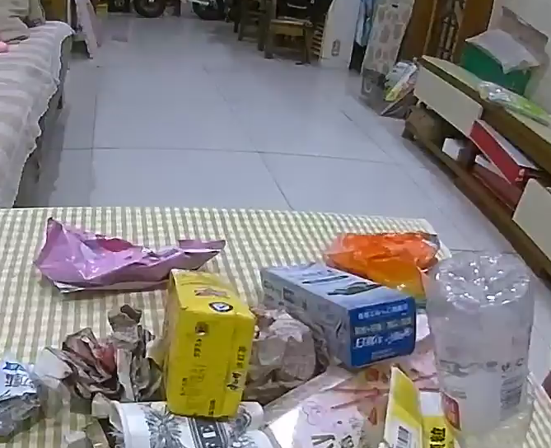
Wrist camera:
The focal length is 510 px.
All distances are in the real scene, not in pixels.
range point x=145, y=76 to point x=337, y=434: 99.4 in
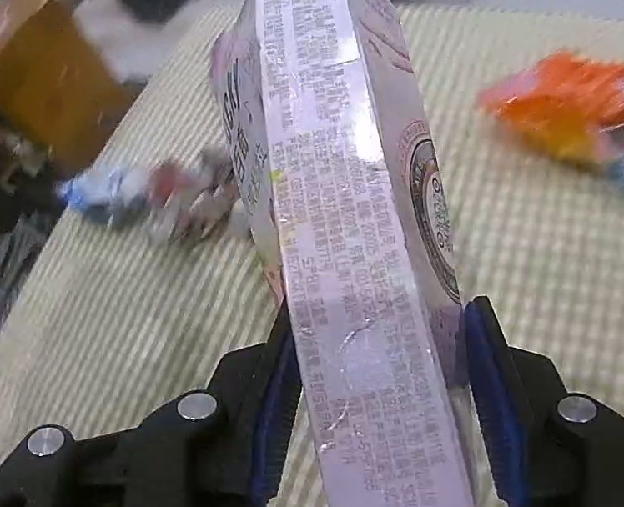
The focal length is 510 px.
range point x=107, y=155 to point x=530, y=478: 19.3 in
